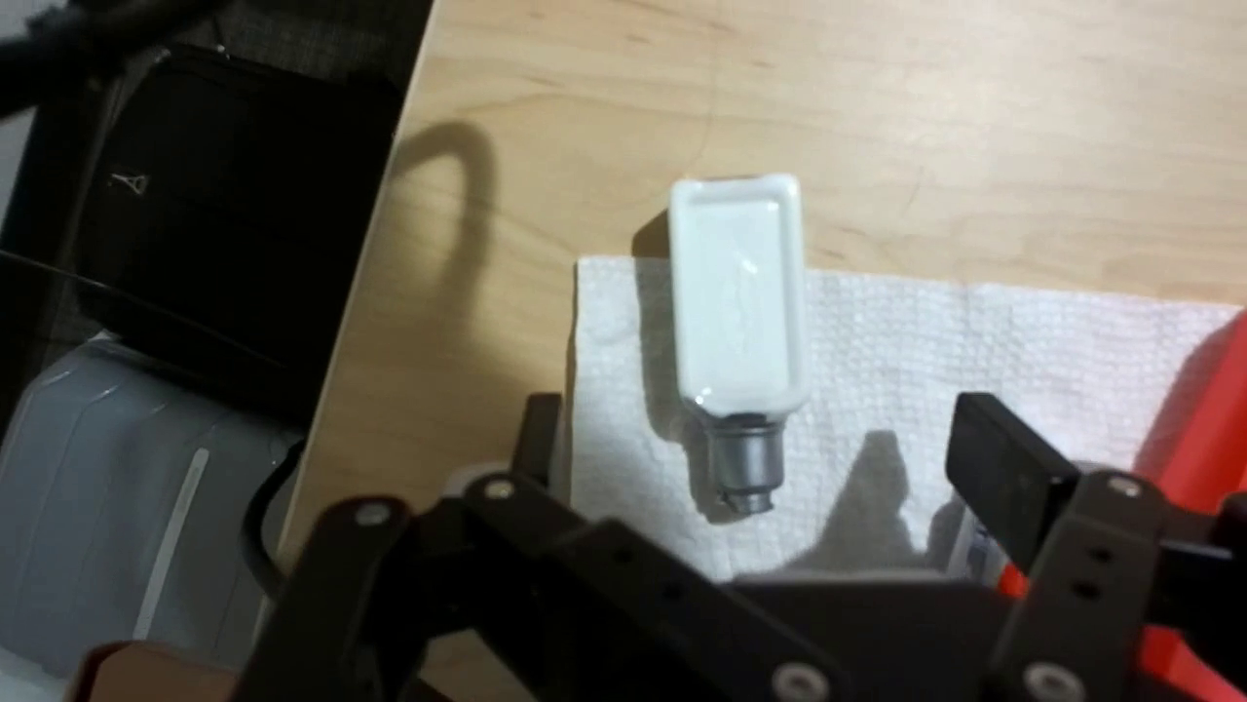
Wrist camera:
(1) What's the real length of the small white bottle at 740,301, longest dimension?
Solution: Best guess, 8.0 cm.
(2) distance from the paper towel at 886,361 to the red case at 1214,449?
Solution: Straight line: 7.4 cm.
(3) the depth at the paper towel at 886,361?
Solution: 18.5 cm from the camera.
